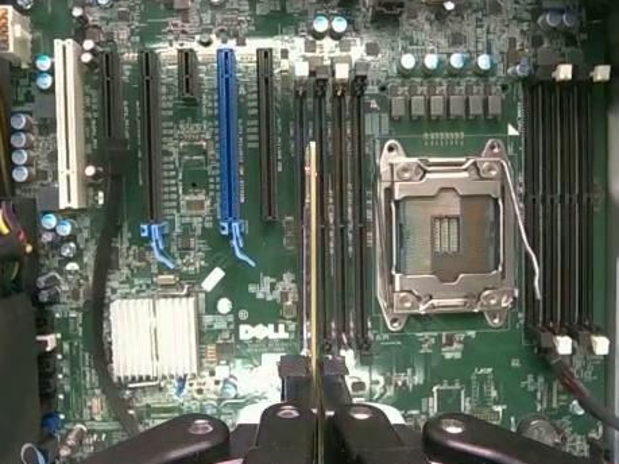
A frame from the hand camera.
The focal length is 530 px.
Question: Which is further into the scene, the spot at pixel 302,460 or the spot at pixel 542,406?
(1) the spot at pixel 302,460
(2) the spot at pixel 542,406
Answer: 2

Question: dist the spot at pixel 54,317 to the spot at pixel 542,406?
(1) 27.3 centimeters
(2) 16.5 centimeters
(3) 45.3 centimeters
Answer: 1

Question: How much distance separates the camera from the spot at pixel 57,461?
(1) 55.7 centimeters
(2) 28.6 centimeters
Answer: 2

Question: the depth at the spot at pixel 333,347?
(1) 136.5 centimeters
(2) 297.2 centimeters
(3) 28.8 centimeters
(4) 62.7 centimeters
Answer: 3

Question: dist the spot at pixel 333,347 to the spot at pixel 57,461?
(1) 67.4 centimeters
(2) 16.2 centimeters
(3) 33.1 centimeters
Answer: 2

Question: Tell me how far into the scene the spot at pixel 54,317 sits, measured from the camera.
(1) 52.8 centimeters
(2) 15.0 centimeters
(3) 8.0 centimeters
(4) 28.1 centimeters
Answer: 4

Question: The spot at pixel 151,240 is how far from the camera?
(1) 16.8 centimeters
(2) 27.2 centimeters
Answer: 2

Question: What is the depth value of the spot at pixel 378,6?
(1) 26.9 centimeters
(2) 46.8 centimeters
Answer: 1

